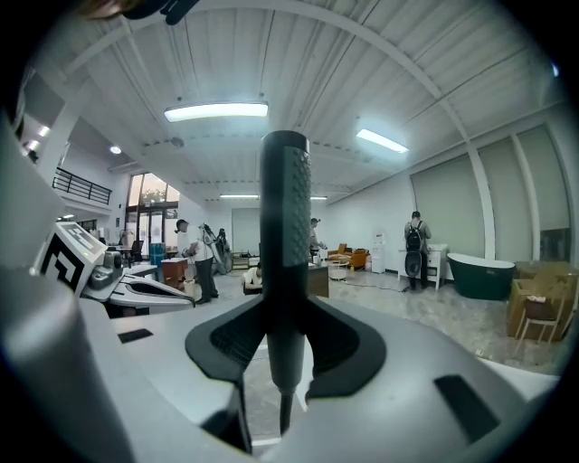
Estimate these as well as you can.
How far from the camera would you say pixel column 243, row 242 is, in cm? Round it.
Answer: 575 cm.
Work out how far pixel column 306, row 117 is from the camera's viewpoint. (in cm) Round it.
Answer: 171 cm.
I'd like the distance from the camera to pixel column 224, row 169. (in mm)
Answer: 3070 mm.
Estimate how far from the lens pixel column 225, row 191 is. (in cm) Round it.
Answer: 454 cm.
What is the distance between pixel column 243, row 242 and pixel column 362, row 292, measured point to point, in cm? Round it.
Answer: 484 cm.
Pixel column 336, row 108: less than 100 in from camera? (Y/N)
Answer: Y.
